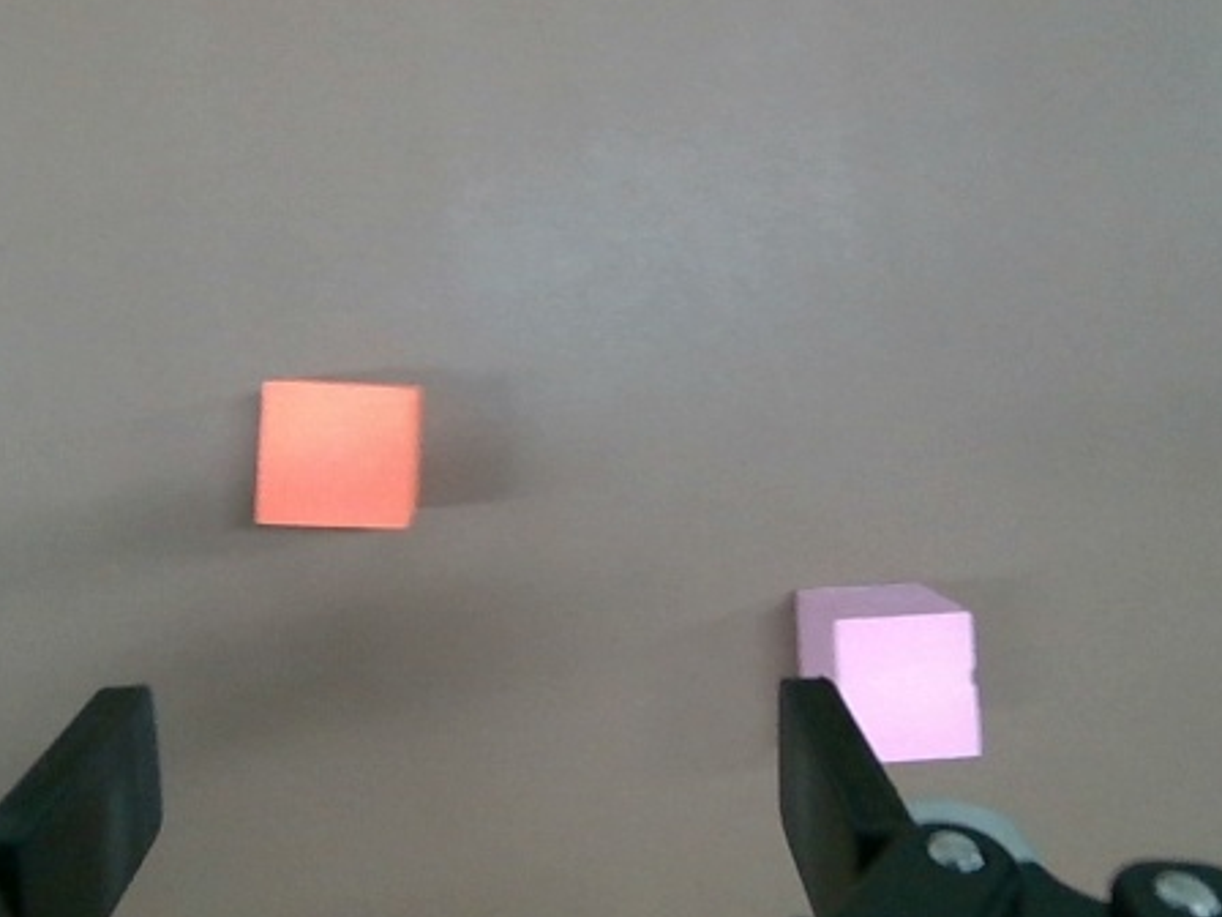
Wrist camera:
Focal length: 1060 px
(1) Estimate the orange block at x=336, y=454's real width, not how big it looks in the image. (in centimeters) Answer in JSON.
Solution: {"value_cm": 6.5}
(2) What's the depth to the orange block at x=336, y=454, in centimeters? Answer in JSON.
Solution: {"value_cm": 43.8}
(3) I'd like the distance from the camera to the pink block at x=896, y=645. (in centimeters) Answer in JSON.
Solution: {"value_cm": 44.7}
